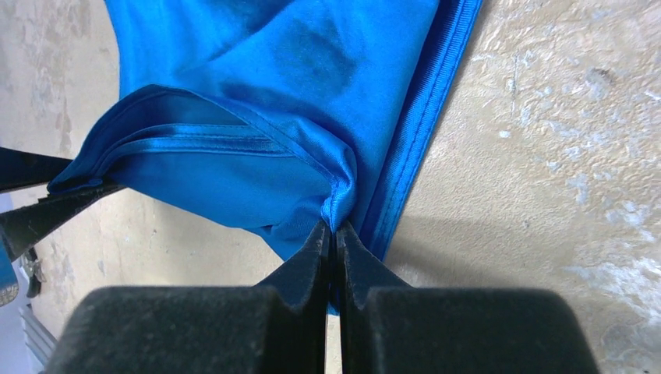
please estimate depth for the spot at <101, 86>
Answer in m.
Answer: 0.288 metres.
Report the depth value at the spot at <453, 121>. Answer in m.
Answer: 0.124 metres.
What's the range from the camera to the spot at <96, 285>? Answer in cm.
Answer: 37.6 centimetres.
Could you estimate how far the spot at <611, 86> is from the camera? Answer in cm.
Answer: 9.7 centimetres.
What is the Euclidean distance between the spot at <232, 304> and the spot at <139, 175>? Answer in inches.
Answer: 8.5 inches.
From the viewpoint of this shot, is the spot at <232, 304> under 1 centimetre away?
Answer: No.
